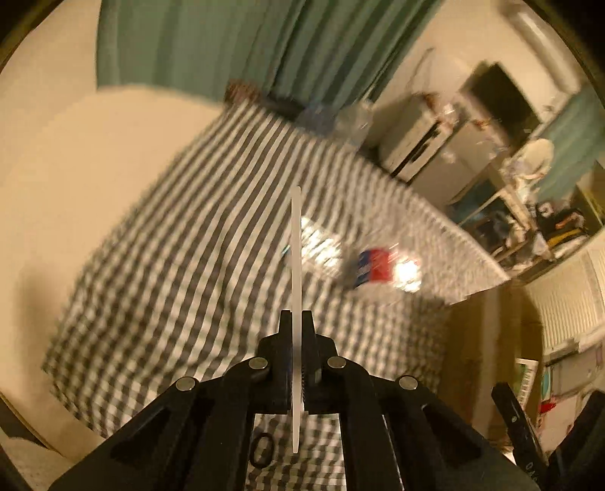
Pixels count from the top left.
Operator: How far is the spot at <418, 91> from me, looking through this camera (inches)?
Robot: Depth: 50.2in.
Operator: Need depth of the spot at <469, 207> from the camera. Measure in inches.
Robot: The spot at <469, 207> sits about 64.0in away.
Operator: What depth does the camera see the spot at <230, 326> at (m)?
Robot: 0.241m from the camera.
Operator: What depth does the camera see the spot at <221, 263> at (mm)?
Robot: It's about 267mm away.
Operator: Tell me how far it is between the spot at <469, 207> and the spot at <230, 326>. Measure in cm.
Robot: It comes to 222.8cm.
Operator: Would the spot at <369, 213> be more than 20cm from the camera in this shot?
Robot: Yes.
